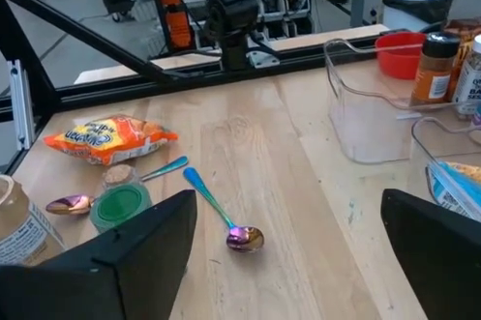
how far is the orange snack bag located at <112, 139> off the gripper centerline, left or right? Answer in centimeters. left: 19.8 cm
how far in front of the tool tip is the orange snack bag located at <112, 139>, along the approach
Answer in centimeters. 28.1 cm
